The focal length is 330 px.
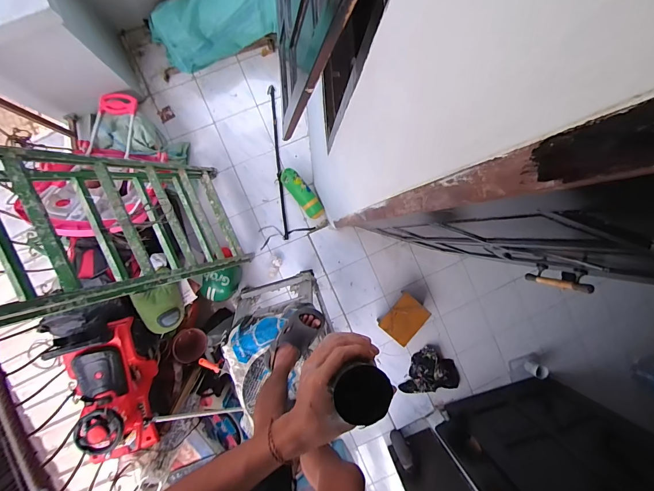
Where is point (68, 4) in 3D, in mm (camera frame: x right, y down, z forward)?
(-1239, -1156, 1560)

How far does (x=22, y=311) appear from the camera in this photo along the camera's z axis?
65.9 cm

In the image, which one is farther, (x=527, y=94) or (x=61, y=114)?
(x=61, y=114)

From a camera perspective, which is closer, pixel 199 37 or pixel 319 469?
pixel 319 469

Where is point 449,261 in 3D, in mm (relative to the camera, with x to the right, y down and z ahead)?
(830, 107, 2202)

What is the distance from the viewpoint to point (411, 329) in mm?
2062

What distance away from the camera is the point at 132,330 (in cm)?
152.1

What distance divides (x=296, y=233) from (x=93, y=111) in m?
1.361

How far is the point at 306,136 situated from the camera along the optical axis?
2138 mm

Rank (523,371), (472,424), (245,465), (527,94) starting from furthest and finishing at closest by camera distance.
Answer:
(523,371) > (472,424) > (245,465) > (527,94)

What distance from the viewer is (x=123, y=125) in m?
1.776

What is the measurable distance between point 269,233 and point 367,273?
0.706 metres

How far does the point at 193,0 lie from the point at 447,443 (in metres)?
2.799

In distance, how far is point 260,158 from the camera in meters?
2.140

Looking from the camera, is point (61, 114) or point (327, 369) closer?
point (327, 369)

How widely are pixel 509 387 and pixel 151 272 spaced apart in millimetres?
2172

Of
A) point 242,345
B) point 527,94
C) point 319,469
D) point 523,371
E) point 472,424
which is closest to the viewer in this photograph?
point 527,94

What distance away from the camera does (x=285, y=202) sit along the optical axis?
2134 millimetres

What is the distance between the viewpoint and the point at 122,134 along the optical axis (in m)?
1.784

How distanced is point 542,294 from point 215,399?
85.44 inches

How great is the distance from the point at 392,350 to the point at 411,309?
0.321 meters

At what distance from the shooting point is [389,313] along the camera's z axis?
2.075m

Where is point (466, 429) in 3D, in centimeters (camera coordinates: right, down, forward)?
(80.0, 105.0, 186.1)
